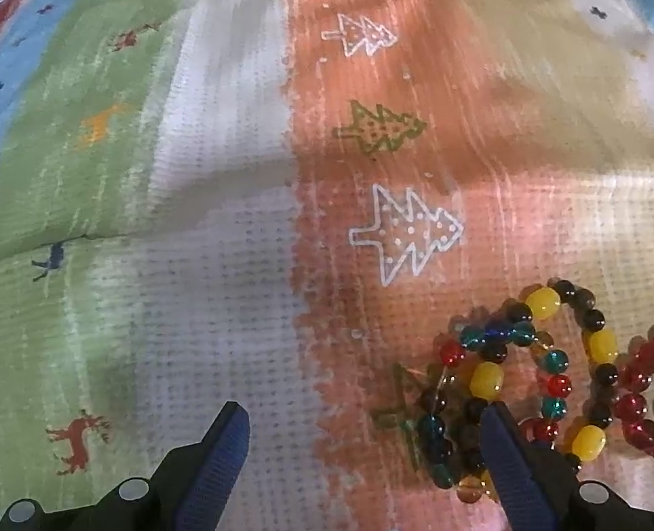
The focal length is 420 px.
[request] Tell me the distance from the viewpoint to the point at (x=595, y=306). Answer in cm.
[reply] 14.6 cm
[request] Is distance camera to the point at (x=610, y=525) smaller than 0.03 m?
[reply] No
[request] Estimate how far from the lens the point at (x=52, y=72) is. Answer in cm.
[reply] 21.6 cm
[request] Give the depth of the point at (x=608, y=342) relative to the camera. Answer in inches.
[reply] 5.4 in
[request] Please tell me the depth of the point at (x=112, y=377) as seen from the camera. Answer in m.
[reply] 0.138 m
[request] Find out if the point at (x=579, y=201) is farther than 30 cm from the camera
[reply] No
